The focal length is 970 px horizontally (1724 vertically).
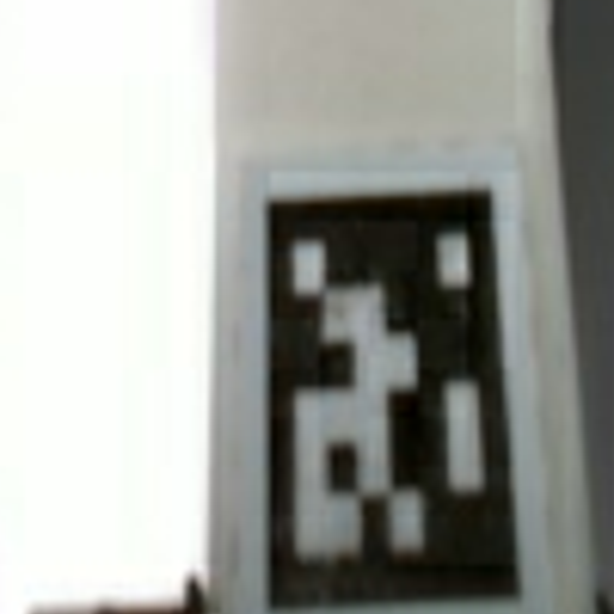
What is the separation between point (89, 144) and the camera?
0.728 ft

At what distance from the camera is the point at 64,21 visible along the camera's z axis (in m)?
0.213

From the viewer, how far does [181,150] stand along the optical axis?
0.734 feet

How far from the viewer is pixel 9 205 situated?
225 mm

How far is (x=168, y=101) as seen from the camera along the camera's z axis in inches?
8.67

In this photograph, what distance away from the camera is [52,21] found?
0.699ft

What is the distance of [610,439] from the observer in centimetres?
25.8

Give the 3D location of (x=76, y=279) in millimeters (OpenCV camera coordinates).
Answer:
(-54, -4, 231)

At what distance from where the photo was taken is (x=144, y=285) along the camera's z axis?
0.233 m

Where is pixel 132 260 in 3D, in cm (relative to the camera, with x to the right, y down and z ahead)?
(-4.1, -0.6, 23.1)

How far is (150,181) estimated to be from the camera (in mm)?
225

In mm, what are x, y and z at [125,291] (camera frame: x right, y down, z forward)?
(-43, -2, 233)
